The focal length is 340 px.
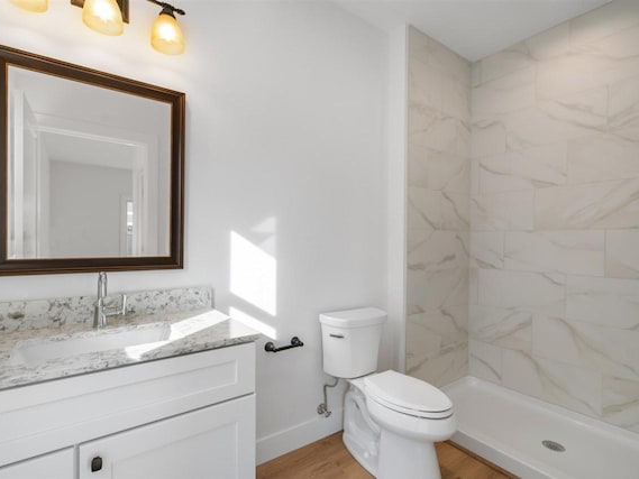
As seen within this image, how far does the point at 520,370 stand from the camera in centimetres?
249

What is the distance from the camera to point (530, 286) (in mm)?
2457

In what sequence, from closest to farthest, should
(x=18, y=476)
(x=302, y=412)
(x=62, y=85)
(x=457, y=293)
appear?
(x=18, y=476) < (x=62, y=85) < (x=302, y=412) < (x=457, y=293)

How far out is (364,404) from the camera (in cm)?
194

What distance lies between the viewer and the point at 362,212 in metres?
2.27

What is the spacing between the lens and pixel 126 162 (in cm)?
149

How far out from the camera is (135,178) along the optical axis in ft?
4.94

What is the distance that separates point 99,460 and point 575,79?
10.3 feet

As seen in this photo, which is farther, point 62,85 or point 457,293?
point 457,293

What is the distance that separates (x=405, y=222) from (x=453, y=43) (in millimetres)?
1426

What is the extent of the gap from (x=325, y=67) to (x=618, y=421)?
277cm

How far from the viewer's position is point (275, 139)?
6.19 feet

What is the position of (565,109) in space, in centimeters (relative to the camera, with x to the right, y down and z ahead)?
(164, -87, 230)

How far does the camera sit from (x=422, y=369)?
2.43 m

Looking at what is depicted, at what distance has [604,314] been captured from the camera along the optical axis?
2.11m

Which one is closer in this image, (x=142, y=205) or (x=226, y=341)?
(x=226, y=341)

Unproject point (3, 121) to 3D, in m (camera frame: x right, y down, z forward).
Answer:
(-1.15, -0.43, 1.23)

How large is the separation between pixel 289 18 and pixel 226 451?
2.16m

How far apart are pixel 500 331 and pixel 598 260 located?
824 mm

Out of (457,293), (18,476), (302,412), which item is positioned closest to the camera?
(18,476)

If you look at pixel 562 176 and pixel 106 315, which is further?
pixel 562 176

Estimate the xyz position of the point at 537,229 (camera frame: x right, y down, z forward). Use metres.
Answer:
(1.54, -0.07, 2.42)

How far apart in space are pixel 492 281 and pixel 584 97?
137 centimetres
